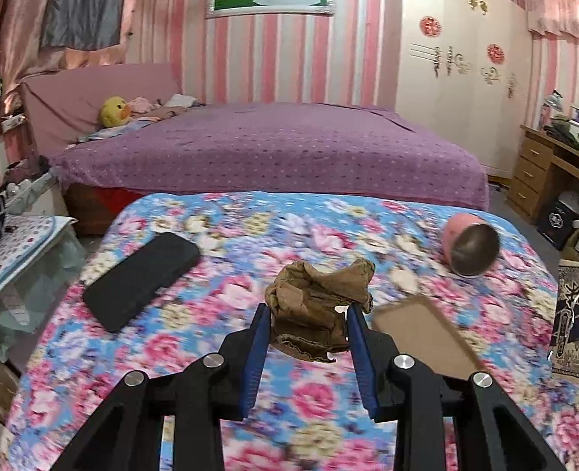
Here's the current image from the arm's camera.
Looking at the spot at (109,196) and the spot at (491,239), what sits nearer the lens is the spot at (491,239).
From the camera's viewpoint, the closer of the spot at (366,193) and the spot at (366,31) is the spot at (366,193).
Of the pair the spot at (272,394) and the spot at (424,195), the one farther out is the spot at (424,195).
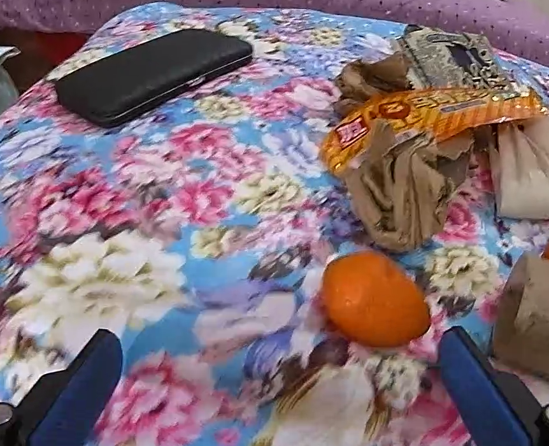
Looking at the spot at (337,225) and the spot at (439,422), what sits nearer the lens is the spot at (439,422).
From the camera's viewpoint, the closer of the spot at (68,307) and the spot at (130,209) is the spot at (68,307).
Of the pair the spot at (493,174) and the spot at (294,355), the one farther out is the spot at (493,174).
